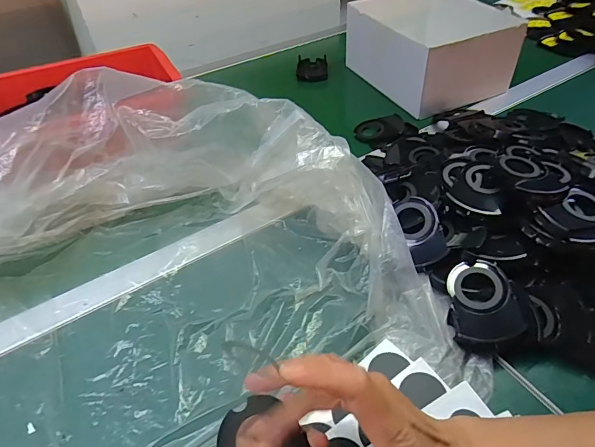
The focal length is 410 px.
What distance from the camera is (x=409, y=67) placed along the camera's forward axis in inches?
24.05

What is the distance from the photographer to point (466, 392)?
1.116 feet

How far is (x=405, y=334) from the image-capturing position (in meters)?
0.383

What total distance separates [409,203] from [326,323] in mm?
152

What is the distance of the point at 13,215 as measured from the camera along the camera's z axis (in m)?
0.432

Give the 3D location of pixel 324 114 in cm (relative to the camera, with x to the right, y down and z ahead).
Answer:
(5.2, -20.7, 76.5)

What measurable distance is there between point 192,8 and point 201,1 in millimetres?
28

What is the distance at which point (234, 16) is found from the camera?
3.708ft

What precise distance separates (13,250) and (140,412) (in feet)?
0.743

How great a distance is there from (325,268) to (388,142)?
0.253 metres

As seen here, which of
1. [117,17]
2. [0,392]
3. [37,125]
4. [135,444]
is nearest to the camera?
[135,444]

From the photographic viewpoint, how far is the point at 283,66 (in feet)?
2.508

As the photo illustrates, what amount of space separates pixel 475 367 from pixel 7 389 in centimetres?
40.8

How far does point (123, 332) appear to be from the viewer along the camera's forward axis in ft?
1.320

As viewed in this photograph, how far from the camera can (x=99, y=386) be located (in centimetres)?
36.7

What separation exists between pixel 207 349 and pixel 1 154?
0.272m

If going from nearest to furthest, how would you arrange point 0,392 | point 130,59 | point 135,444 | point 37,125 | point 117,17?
point 135,444 → point 0,392 → point 37,125 → point 130,59 → point 117,17

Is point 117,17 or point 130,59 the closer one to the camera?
point 130,59

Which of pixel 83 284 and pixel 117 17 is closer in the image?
pixel 83 284

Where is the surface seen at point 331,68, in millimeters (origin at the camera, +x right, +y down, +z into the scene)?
(66, -298, 773)

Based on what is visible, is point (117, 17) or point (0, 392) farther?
point (117, 17)

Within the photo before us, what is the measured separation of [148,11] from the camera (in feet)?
3.298

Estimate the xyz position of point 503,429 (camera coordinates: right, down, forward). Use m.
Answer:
(0.142, 0.142, 0.282)
